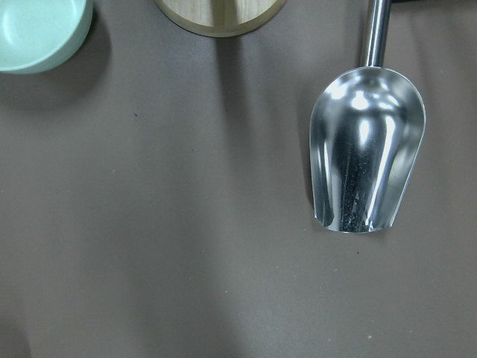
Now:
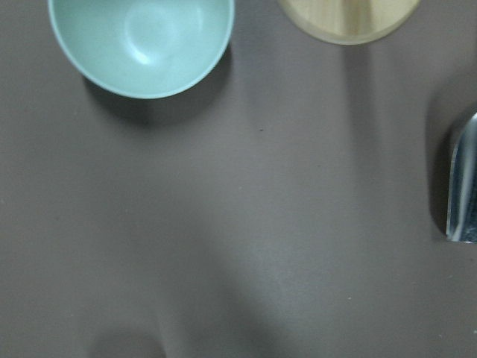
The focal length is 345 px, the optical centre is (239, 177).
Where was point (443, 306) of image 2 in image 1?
[331, 305]
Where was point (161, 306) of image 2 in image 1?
[32, 292]
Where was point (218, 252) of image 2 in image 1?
[91, 236]
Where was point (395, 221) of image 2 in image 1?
[272, 208]
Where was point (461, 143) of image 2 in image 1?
[324, 124]
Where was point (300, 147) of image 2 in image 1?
[174, 132]
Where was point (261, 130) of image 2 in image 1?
[137, 115]
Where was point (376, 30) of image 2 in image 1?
[241, 22]
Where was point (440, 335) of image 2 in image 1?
[330, 339]
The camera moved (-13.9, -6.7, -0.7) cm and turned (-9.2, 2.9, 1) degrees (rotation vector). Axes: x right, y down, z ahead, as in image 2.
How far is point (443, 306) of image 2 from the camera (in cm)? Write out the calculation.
Same point in image 1: (331, 305)
Lens distortion: small
Corrected for the turn = (331, 305) rotated by (9.2, -2.9, -1) degrees = (311, 243)
Parallax in x = 311 - 443 = -132 px
Pixels from centre = 311 - 239 = 72 px
Depth = (focal length × move right - pixels from centre × move ahead) / parallax = (345 × (-13.9) - 72 × (-0.7)) / (-132) = (-4795.5 - (-50.4)) / (-132) = -4745.1 / (-132) = 35.9 cm
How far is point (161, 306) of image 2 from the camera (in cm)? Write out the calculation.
Same point in image 1: (32, 292)
Lens distortion: small
Corrected for the turn = (32, 292) rotated by (9.2, -2.9, -1) degrees = (18, 239)
Parallax in x = 18 - 161 = -143 px
Pixels from centre = 18 - 239 = -221 px
Depth = (focal length × move right - pixels from centre × move ahead) / parallax = (345 × (-13.9) - (-221) × (-0.7)) / (-143) = (-4795.5 - 154.7) / (-143) = -4950.2 / (-143) = 34.6 cm
